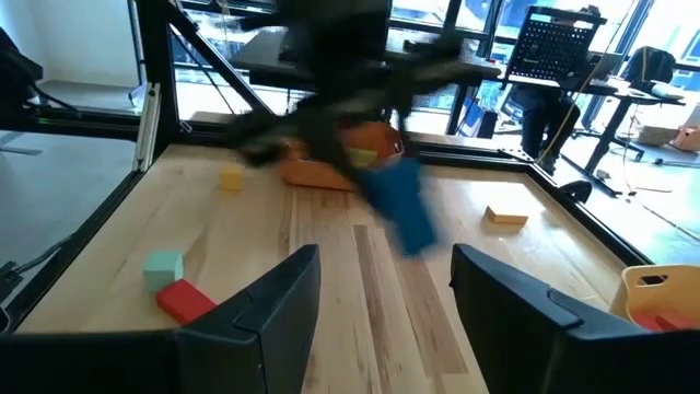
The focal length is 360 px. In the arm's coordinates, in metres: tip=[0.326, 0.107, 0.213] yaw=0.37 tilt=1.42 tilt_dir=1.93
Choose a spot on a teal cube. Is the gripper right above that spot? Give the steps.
Teal cube: at (164, 271)
Spot straight below the gripper: below the picture
Gap right in the picture ≈ -0.179 m
Gap up in the picture ≈ 0.178 m
Picture right, in the arm's axes = (cos(yaw), sin(yaw)) = (cos(0.37), sin(0.37)) = (0.932, 0.362)
Picture up, in the arm's axes = (-sin(yaw), cos(yaw)) = (-0.362, 0.932)
Move = gap right × picture right + gap up × picture up = -0.179 × (0.932, 0.362) + 0.178 × (-0.362, 0.932) = (-0.231, 0.101) m
New position = tip + move = (0.326, 0.107) + (-0.231, 0.101) = (0.095, 0.208) m
Distance to move = √((-0.231)² + 0.101²) = 0.252 m
Lined up (within 0.02 m)? 0.252 ≥ 0.02, so no
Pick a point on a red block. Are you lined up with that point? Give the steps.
Red block: at (186, 304)
Spot straight below the gripper: below the picture
Gap right in the picture ≈ -0.149 m
Gap up in the picture ≈ 0.154 m
Picture right, in the arm's axes = (cos(yaw), sin(yaw)) = (cos(0.37), sin(0.37)) = (0.932, 0.362)
Picture up, in the arm's axes = (-sin(yaw), cos(yaw)) = (-0.362, 0.932)
Move = gap right × picture right + gap up × picture up = -0.149 × (0.932, 0.362) + 0.154 × (-0.362, 0.932) = (-0.195, 0.090) m
New position = tip + move = (0.326, 0.107) + (-0.195, 0.090) = (0.131, 0.197) m
Distance to move = √((-0.195)² + 0.090²) = 0.215 m
Lined up (within 0.02 m)? 0.215 ≥ 0.02, so no
